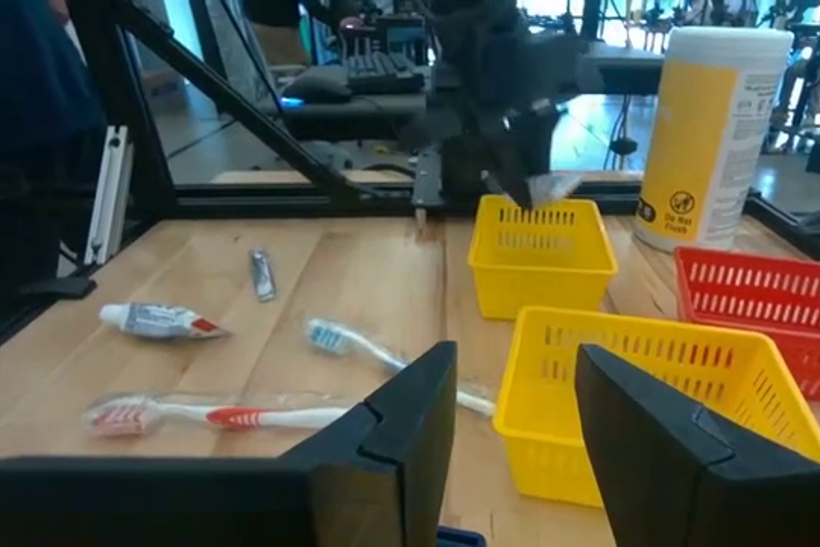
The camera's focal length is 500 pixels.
Operator: In the end effector's frame, what is the left/right and up/down move toward the small yellow bin seen at (722, 363)? Answer in a sentence.
Robot: Go 0.135 m to the right and 0.098 m down.
Operator: Would a 0.1 m advance of the TCP along its approach vector fall short of the toothpaste tube seen at (161, 321)?
Robot: yep
Operator: Which way is the toothpaste tube seen at (161, 321) from the fingertips, left or right, and how far? Tell me briefly.
Robot: 0.246 m to the left, more or less.
